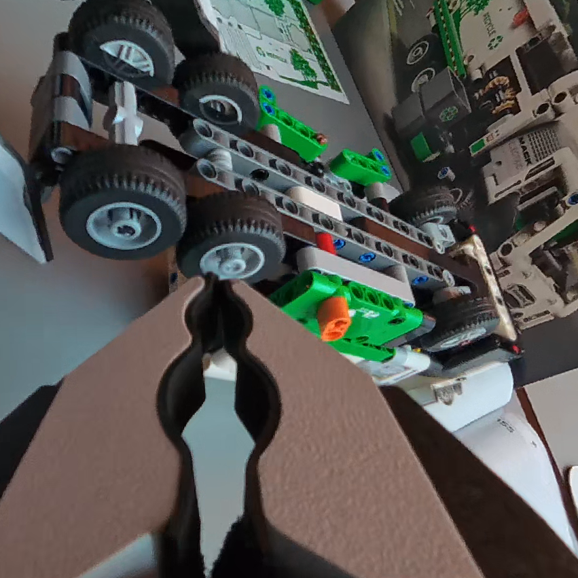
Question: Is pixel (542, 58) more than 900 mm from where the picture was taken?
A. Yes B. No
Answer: B.

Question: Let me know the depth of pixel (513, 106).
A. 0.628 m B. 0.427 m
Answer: B.

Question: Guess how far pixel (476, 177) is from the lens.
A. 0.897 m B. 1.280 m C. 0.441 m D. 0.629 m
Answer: C.

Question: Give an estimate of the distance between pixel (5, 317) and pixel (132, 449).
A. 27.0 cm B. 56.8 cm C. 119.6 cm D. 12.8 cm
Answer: D.

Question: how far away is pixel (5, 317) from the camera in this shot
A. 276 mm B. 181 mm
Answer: B.

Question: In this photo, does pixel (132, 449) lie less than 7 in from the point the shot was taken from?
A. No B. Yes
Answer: B.

